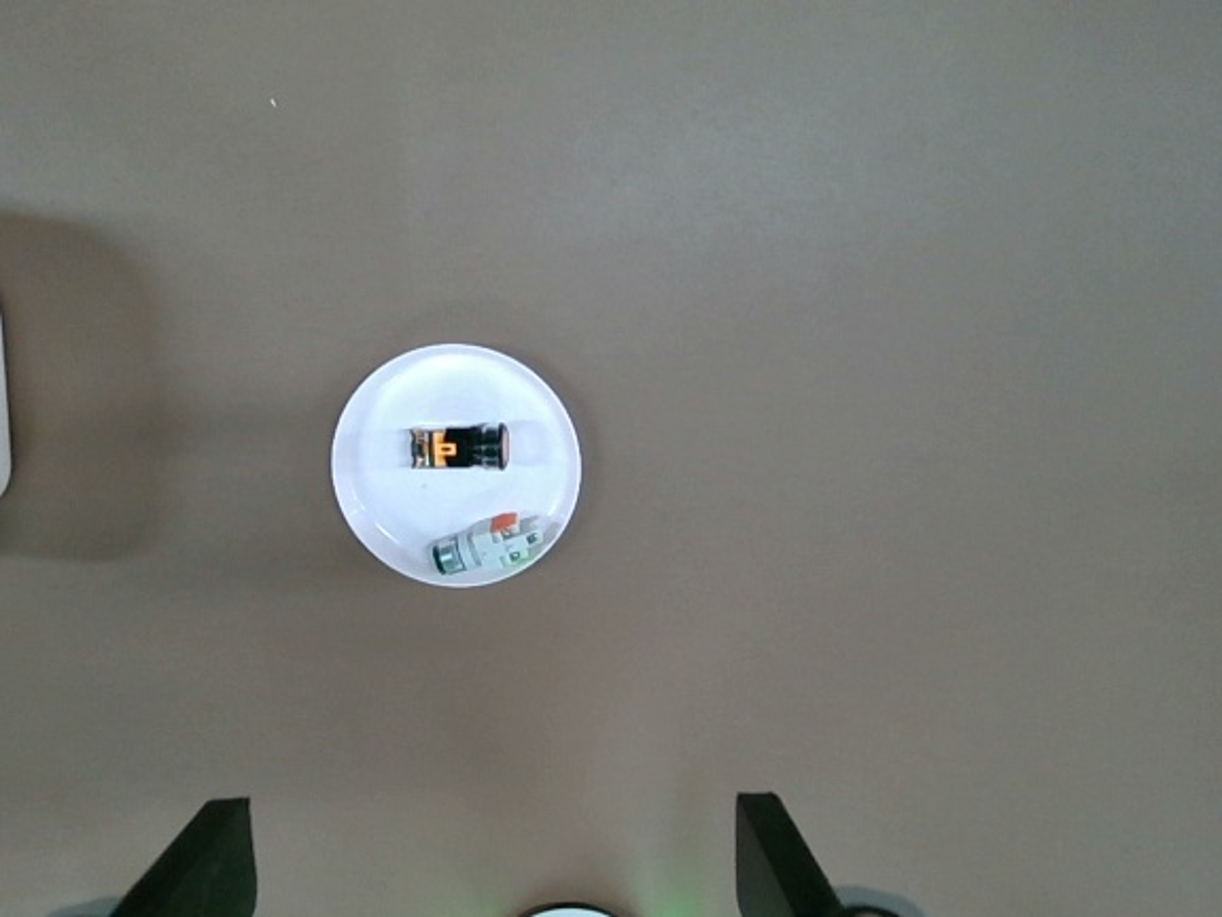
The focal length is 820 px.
the white plate at (399, 508) physical width (cm): 18.5
the white plate at (399, 508) depth estimate (cm): 63.0
